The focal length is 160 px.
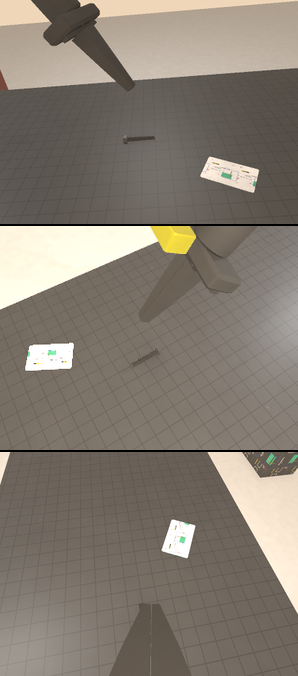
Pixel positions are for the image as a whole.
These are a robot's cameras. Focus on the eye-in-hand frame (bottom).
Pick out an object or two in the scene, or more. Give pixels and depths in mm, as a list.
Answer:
- card [179,538]: 337 mm

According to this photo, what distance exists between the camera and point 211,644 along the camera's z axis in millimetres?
253

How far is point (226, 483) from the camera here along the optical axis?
4.531 ft

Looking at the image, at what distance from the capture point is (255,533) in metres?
1.156

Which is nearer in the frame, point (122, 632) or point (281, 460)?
point (122, 632)

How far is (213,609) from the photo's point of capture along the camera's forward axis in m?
0.276

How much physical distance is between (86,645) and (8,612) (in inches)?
5.75

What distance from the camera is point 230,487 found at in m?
1.362

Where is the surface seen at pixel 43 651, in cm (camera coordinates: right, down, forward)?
(-16.2, 13.2, 24.4)

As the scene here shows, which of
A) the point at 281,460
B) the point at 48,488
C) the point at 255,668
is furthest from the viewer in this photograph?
the point at 281,460

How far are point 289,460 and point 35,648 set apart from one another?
6.422 feet

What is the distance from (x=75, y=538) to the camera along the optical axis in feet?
1.091

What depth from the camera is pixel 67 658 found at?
24.1 cm

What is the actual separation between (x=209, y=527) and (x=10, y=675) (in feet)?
1.400

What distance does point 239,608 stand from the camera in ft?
0.912

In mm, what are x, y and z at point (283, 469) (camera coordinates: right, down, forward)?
(1161, -815, 1383)

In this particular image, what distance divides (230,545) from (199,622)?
0.565 feet

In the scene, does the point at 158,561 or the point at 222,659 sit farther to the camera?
the point at 158,561
